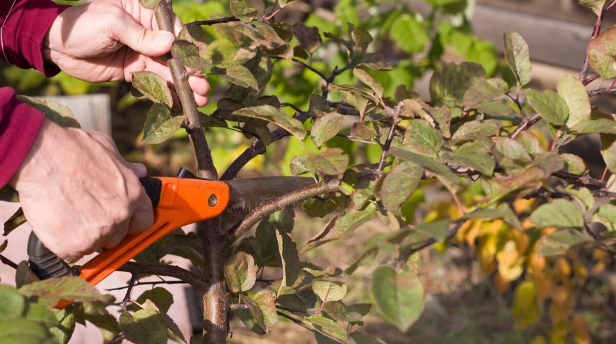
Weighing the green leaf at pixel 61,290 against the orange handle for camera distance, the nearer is the green leaf.
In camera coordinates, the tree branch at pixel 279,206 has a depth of 91.5cm.
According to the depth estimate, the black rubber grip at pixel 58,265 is 86.7cm from the camera.
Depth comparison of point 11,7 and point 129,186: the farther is point 11,7.
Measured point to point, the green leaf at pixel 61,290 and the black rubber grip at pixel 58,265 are 10.5cm apart.
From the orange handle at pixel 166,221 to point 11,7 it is 34.5cm.
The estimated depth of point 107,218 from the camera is 85.6cm.
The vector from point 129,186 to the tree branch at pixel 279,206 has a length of 13.2cm.
